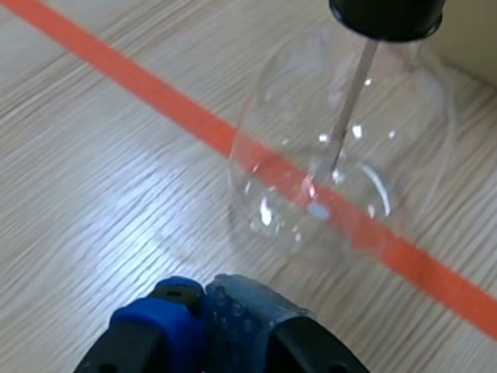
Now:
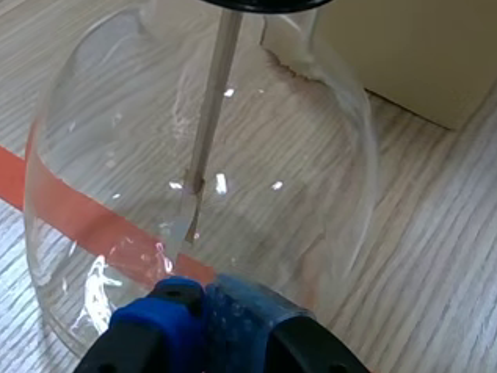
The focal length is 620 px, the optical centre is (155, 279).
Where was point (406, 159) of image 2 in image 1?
[494, 128]
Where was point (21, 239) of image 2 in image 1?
[215, 167]
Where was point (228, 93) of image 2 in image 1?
[367, 82]
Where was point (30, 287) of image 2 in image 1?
[226, 195]
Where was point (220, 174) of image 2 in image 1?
[359, 125]
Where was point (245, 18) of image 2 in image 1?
[382, 42]
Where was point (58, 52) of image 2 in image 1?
[238, 39]
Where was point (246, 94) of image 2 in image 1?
[378, 83]
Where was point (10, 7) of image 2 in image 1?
[202, 4]
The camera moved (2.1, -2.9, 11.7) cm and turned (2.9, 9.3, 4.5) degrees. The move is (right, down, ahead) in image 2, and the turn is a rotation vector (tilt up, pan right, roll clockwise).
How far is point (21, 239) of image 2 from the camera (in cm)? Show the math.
Match in image 1: (215, 167)
Lens distortion: small
With the camera's turn undone = (215, 167) rotated by (-2.9, -9.3, -4.5) degrees = (106, 199)
Disparity in x = 106 - 21 = 85 px
Pixels from centre = 106 - 155 = -49 px
Depth = (focal length × move right - pixels from centre × move ahead) / disparity = (620 × 2.1 - (-49) × 11.7) / 85 = (1302 - (-573.3)) / 85 = 1875.3 / 85 = 22.1 cm
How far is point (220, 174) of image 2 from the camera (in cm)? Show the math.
Match in image 1: (359, 125)
Lens distortion: small
With the camera's turn undone = (359, 125) rotated by (-2.9, -9.3, -4.5) degrees = (240, 152)
Disparity in y = 152 - 174 = -22 px
Pixels from centre = 152 - 279 = -127 px
Depth = (focal length × move down - pixels from centre × move ahead) / disparity = (620 × (-2.9) - (-127) × 11.7) / (-22) = (-1798 - (-1485.9)) / (-22) = -312.1 / (-22) = 14.2 cm
